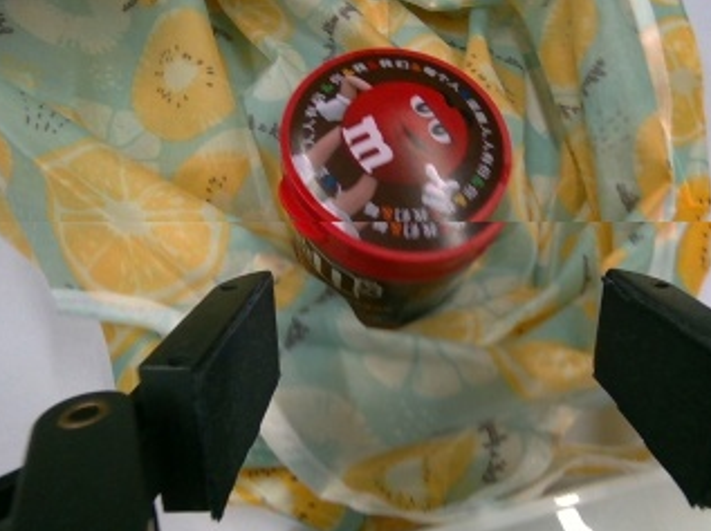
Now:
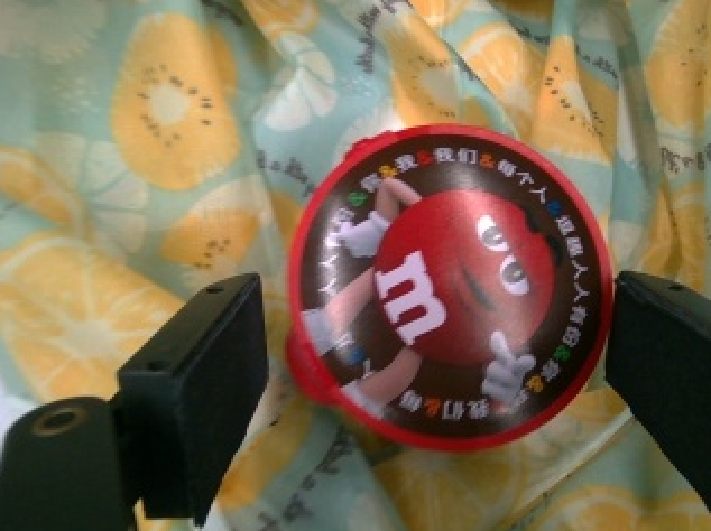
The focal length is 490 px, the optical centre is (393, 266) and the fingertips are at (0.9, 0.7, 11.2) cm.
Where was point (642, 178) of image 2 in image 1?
[553, 143]
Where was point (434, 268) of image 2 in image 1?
[382, 126]
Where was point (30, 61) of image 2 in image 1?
[72, 50]
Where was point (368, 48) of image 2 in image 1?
[331, 52]
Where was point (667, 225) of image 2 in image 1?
[570, 162]
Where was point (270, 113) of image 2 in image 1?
[257, 88]
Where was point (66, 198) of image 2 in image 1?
[100, 137]
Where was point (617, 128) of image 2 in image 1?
[528, 105]
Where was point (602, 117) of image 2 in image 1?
[513, 92]
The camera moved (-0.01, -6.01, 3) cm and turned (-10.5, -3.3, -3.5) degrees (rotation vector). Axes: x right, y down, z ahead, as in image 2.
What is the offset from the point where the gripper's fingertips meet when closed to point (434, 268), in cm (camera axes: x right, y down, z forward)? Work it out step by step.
In image 1: (382, 126)
Lens distortion: small
Without the rotation = (382, 126) rotated by (10.5, 3.3, 3.5) degrees = (423, 23)
Disparity in y = 23 - 268 = -245 px
Pixels from centre = 23 - 266 = -243 px
Depth = (focal length * move down - pixels from centre * move ahead) / disparity = (490 * (-6.01) - (-243) * 3) / (-245) = (-2944.9 - (-729)) / (-245) = -2215.9 / (-245) = 9.0 cm
Right of the camera = (x - centre x) * depth / focal length = (434 - 393) * 9.0 / 490 = 0.8 cm
Down from the camera = (y - centre y) * depth / focal length = (268 - 266) * 9.0 / 490 = 0.0 cm
From the fingertips = (right, down, depth) - fingertips = (0.8, 0.0, 9.0) - (0.9, 0.7, 11.2) = (-0.1, -0.7, -2.2) cm
Is that point where the fingertips would close? maybe
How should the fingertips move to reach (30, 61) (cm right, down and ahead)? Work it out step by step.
In image 1: (72, 50)
Lens distortion: small
Without the rotation = (72, 50) rotated by (10.5, 3.3, 3.5) degrees = (96, -78)
Disparity in y = -78 - 61 = -139 px
Pixels from centre = -78 - 266 = -344 px
Depth = (focal length * move down - pixels from centre * move ahead) / disparity = (490 * (-6.01) - (-344) * 3) / (-139) = (-2944.9 - (-1032)) / (-139) = -1912.9 / (-139) = 13.8 cm
Right of the camera ~ -10.4 cm
Down from the camera ~ -5.8 cm
From the fingertips = (right, down, depth) - fingertips = (-10.4, -5.8, 13.8) - (0.9, 0.7, 11.2) = (-11.3, -6.5, 2.6) cm
Is that point where the fingertips would close? no
